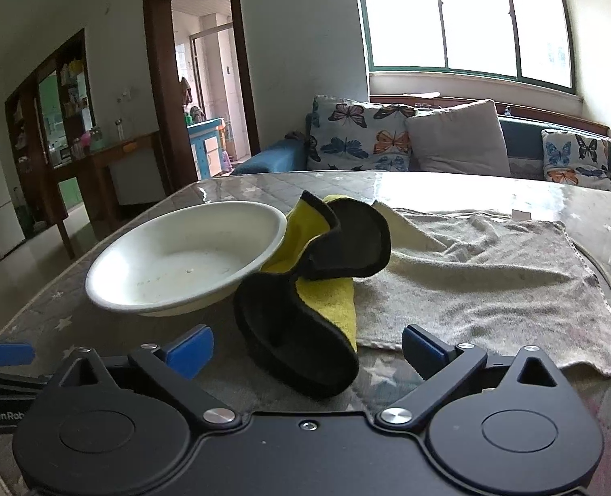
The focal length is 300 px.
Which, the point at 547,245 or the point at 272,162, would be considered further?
the point at 272,162

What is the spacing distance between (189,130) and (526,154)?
2.856 metres

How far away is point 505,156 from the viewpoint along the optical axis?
1.379 meters

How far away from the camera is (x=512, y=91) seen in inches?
68.15

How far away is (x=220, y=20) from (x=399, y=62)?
8.880ft

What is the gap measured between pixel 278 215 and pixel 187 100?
11.562ft

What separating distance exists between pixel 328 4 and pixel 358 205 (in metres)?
1.913

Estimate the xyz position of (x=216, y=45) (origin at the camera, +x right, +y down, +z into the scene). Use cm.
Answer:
(-120.6, -275.1, 331.7)

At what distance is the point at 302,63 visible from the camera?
167.4 cm

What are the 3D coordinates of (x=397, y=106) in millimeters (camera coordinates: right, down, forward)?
(502, -782, 1489)

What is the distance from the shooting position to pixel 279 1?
1.480 m

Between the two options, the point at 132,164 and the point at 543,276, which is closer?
the point at 543,276

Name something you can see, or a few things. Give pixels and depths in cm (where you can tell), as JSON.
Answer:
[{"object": "green-framed window", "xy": [470, 30]}, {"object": "worn off-white towel", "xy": [490, 277], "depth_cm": 23.3}, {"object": "plain grey cushion", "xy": [460, 137], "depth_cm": 141.8}, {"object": "crumpled yellow-and-black cleaning cloth", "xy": [308, 293], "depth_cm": 21.8}]

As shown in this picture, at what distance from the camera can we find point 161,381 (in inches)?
2.59

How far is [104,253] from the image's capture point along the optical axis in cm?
29.9

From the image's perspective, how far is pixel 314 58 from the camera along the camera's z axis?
5.408 ft

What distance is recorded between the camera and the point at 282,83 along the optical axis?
1.763m

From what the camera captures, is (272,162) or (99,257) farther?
(272,162)
